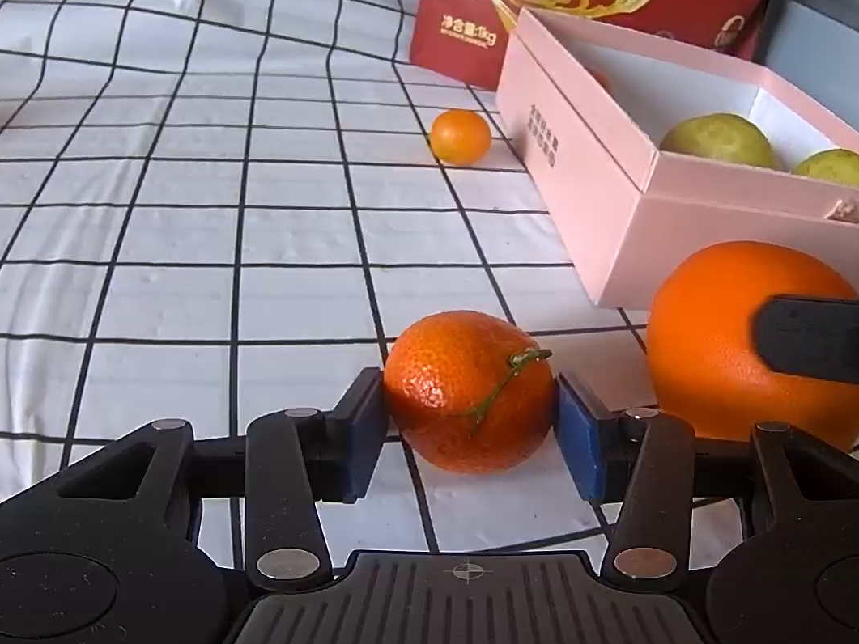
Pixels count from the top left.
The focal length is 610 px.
If you rotated the image a half turn, which side of the stemmed mandarin at pixel (469, 392) would the large orange at pixel (724, 348) be on, left or right?
A. left
B. right

A

Does a rightward nudge carry the pink box at pixel (586, 193) toward the centre or away from the centre of the image?
A. away from the centre
B. toward the centre

A

If the large orange at pixel (724, 348) and the stemmed mandarin at pixel (469, 392) traded places, would the large orange at pixel (724, 348) then be on the right or left of the stemmed mandarin at pixel (469, 392) in the photo?
A. right
B. left

B

If you stood where the camera is, facing the same way, which way, left or right, would you turn your head to look straight at the pink box at pixel (586, 193)?
A. left
B. right

B

